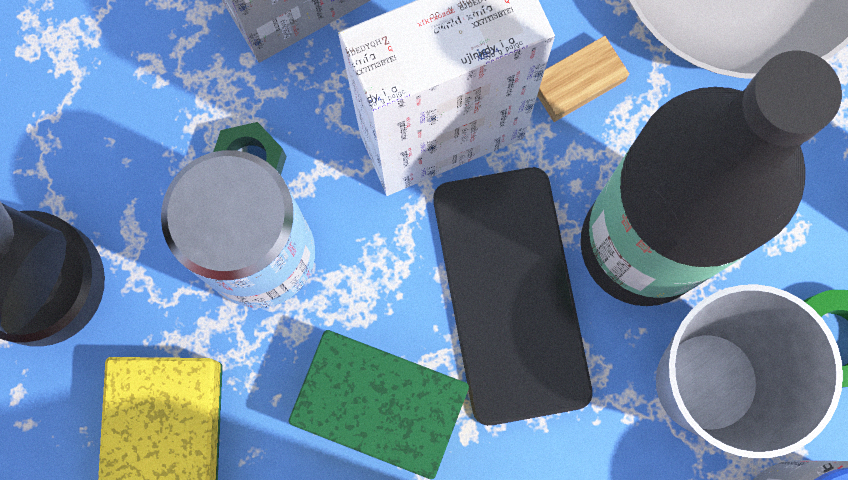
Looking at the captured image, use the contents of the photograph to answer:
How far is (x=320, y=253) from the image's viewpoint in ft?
2.33

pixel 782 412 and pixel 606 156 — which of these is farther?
pixel 606 156

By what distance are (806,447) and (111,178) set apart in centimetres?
43.8

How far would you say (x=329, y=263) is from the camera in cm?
70.8

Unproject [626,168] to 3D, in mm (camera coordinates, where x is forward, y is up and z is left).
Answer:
(546, 33, -93)

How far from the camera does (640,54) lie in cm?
73.0

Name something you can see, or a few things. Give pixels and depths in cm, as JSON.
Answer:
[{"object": "cup", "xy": [751, 372], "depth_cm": 69.2}, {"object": "sponge", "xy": [379, 404], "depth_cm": 65.9}]

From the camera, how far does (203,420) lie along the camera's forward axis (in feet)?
2.17

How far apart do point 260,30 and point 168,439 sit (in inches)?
9.32

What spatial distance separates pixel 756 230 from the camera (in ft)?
1.66

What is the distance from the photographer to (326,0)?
698 mm

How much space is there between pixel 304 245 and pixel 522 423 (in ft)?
0.54

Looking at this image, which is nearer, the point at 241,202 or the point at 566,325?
the point at 241,202

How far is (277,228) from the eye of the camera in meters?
0.59

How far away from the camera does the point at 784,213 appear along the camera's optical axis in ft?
1.68

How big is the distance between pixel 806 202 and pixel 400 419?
27.6cm

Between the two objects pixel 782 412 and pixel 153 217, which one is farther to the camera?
pixel 153 217

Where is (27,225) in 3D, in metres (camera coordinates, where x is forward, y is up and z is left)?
(0.597, 0.007, 0.198)
